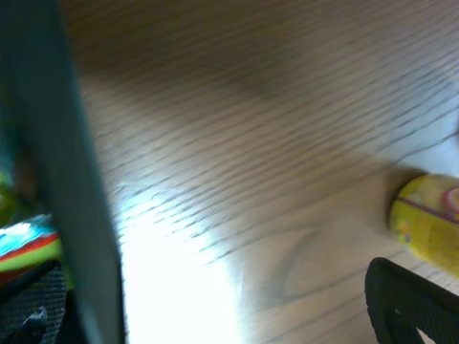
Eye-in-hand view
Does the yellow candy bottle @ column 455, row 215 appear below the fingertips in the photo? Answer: No.
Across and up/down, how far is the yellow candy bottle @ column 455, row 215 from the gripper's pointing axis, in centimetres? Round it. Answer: Right: 13cm and down: 2cm.
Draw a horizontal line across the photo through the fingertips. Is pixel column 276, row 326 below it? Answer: Yes.
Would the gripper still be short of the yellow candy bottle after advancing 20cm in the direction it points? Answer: No.
